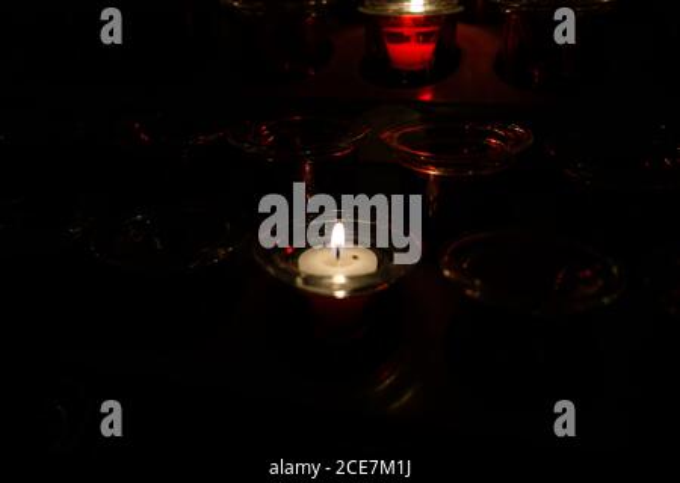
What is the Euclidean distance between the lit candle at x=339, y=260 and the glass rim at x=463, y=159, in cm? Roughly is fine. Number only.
8
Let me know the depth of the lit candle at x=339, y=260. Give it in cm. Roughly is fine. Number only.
46
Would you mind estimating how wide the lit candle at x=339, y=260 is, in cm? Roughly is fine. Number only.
4
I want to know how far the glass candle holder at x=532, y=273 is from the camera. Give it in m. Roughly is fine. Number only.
0.45
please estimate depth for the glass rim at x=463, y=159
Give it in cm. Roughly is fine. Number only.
48
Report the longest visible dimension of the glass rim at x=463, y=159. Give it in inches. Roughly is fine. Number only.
3
